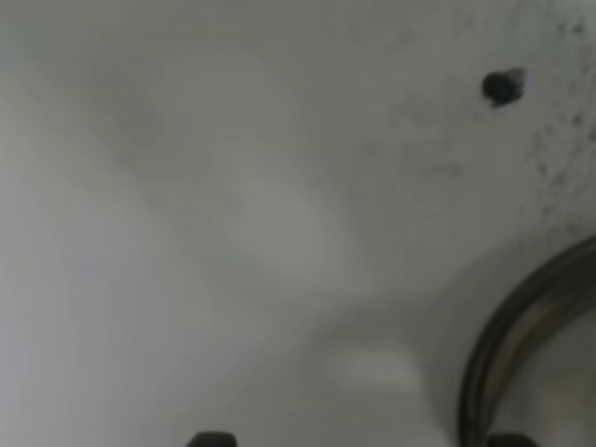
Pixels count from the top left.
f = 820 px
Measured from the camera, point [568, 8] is 15.2 cm away.
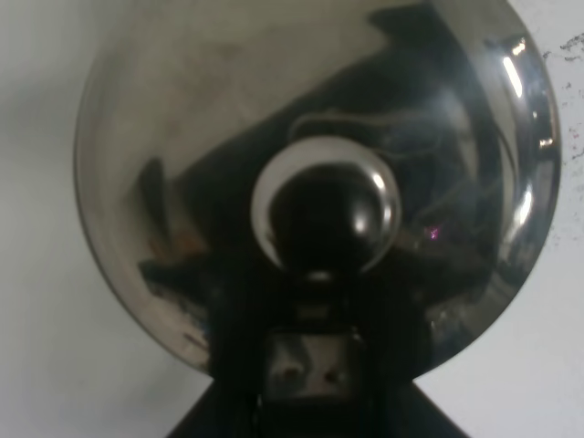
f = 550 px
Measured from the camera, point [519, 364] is 17.1 cm away.
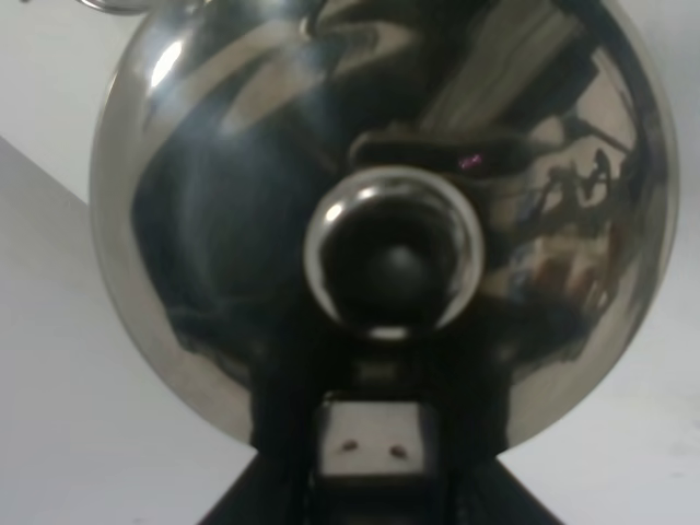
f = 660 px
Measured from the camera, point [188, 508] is 41.0 cm away.
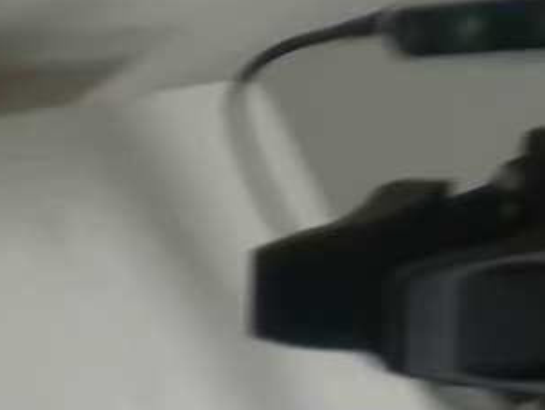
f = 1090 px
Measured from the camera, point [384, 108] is 87.0 cm away.
